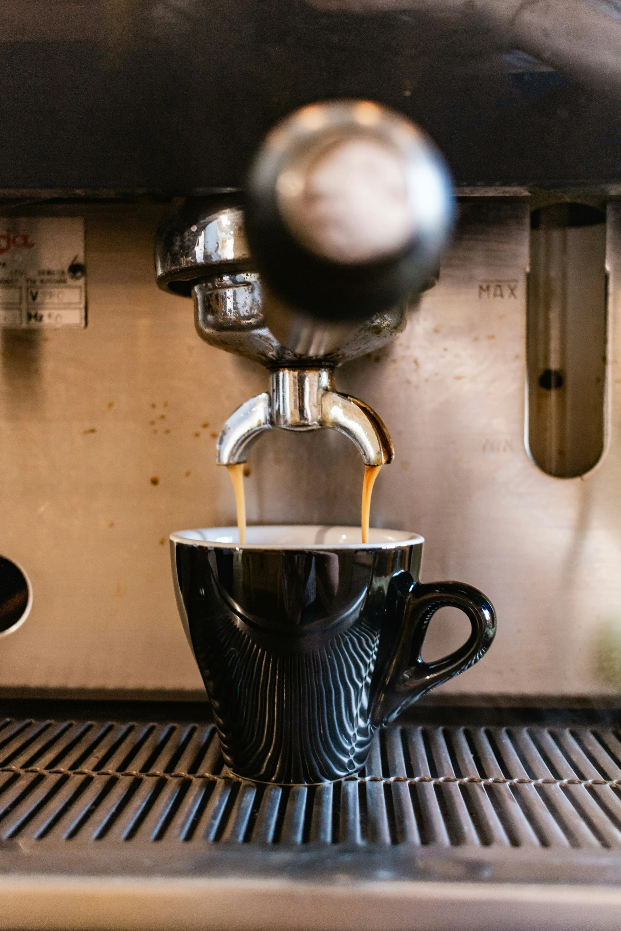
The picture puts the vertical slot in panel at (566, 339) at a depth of thirty-eight centimetres.
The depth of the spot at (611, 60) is twenty-seven centimetres.
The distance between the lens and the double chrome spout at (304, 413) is thirty-three centimetres.
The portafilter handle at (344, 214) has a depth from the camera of twenty centimetres.
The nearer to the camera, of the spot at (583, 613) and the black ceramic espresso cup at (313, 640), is the black ceramic espresso cup at (313, 640).
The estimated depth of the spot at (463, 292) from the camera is thirty-seven centimetres.
